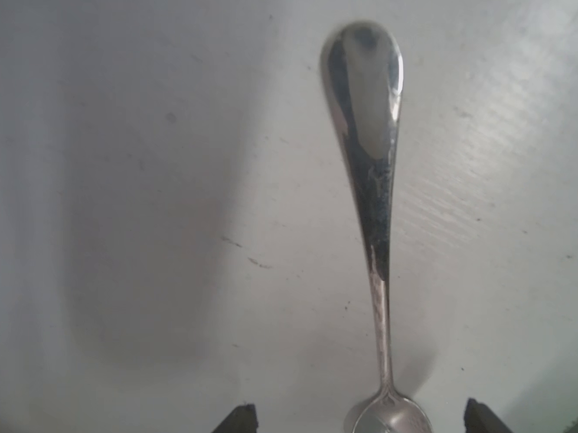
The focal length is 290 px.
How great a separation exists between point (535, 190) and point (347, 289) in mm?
64

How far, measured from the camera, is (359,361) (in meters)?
0.110

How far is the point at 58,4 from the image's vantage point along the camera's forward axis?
0.086 metres

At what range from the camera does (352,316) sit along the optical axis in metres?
0.102

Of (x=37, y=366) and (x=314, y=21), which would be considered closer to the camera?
(x=314, y=21)

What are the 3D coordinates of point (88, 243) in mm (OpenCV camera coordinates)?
(-65, 10, 112)

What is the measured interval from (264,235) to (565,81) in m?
0.090

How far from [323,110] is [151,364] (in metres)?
0.121

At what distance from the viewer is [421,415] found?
4.40 inches

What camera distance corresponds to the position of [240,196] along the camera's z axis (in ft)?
0.309

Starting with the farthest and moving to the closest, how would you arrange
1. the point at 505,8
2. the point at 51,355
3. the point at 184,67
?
the point at 51,355
the point at 184,67
the point at 505,8

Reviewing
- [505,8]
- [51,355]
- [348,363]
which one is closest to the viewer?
[505,8]

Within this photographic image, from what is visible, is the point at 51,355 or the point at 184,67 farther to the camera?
the point at 51,355

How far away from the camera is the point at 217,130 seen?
0.289 ft

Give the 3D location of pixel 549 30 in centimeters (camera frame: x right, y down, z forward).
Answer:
(6.0, -4.1, 6.1)

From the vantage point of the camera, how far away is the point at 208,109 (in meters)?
0.087

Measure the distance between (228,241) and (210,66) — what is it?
4.7cm

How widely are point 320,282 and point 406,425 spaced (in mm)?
77

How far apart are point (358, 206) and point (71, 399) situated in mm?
158

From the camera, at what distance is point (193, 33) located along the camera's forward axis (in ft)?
0.265

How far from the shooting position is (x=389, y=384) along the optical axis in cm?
11.0

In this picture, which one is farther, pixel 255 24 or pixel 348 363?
pixel 348 363

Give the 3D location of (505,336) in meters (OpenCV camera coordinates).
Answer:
(0.079, 0.041, 0.091)
